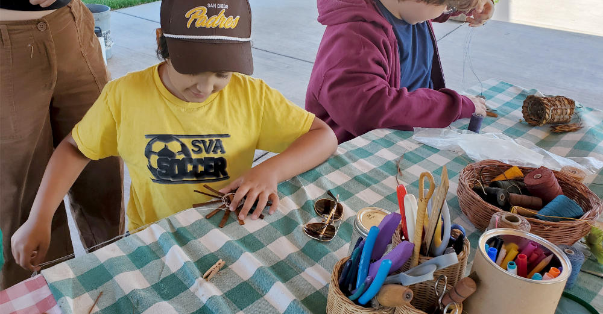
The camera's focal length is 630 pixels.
- What's the cylindrical woven basket at x=447, y=271's width, in meters?
- 0.122 m
- Which has more distance from the camera: the scissors at x=421, y=213 or the pair of sunglasses?
- the pair of sunglasses
- From the camera, how far is the blue plastic tool at x=366, y=255, in meters?
- 0.974 m
- How far is the cylindrical woven basket at x=447, y=271 from me, looking through this camera, in meters?
- 0.984 m
